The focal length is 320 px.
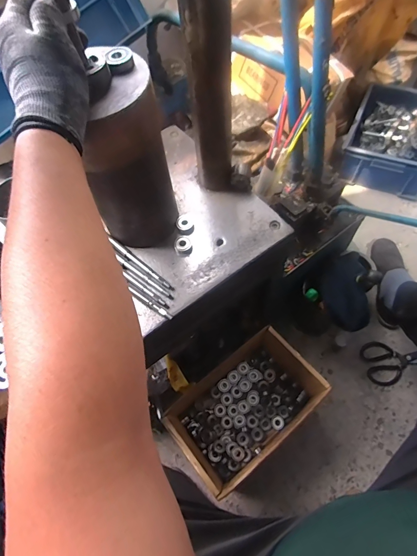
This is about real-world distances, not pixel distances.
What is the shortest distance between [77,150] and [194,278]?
0.931 ft

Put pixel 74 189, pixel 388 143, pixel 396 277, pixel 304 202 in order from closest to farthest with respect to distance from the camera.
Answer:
pixel 74 189 < pixel 304 202 < pixel 396 277 < pixel 388 143

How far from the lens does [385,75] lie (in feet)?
3.94

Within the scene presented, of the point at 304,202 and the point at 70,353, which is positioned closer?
the point at 70,353

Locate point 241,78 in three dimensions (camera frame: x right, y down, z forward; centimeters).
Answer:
(10.6, -64.6, 103.2)

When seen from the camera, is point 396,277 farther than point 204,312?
Yes

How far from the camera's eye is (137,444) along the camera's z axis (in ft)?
0.63

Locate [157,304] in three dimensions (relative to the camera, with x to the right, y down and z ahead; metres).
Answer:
(-0.081, 0.041, 0.505)

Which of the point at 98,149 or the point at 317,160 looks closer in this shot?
the point at 98,149

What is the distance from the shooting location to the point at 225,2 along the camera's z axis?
38.3 centimetres

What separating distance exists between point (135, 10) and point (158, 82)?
23.9 centimetres

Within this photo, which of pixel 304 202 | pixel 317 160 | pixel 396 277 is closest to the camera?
pixel 317 160

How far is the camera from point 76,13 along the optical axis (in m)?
0.32

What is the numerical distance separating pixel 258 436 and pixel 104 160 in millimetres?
689

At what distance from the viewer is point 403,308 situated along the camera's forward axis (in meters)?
0.77

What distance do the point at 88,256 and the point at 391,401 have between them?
34.63 inches

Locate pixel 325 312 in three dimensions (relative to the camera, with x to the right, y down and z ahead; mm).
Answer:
(285, 84, 781)

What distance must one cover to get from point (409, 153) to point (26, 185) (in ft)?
4.30

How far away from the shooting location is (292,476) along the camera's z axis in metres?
0.76

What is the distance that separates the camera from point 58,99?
0.28m

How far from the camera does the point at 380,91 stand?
1.20 meters

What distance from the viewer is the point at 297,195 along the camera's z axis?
0.71m

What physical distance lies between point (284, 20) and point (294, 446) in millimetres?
873
